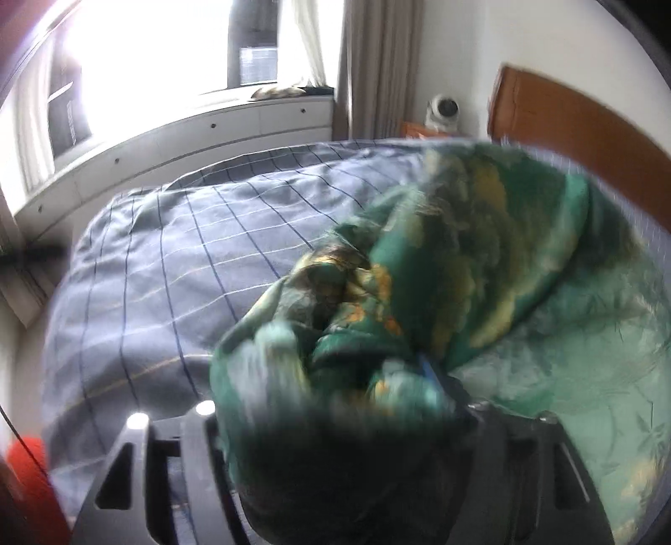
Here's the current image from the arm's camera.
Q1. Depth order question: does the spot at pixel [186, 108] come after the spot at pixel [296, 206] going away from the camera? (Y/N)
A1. Y.

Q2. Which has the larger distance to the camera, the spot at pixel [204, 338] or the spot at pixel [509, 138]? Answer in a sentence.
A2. It's the spot at pixel [509, 138].

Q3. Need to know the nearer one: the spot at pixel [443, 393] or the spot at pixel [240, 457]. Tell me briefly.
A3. Going with the spot at pixel [240, 457].

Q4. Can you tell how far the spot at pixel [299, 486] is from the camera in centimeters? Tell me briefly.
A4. Maybe 5.7 centimeters.

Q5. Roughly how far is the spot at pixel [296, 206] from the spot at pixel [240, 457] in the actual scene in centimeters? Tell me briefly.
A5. approx 29.3 centimeters

